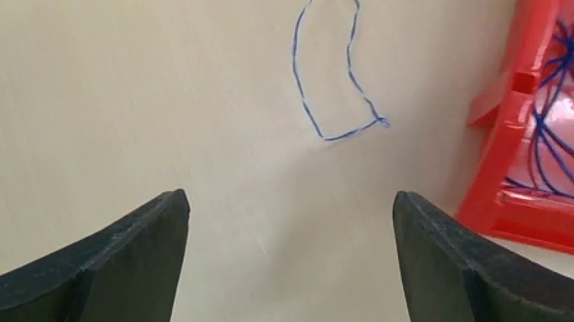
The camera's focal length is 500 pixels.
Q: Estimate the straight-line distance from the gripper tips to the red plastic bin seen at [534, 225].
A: I estimate 11.2cm.
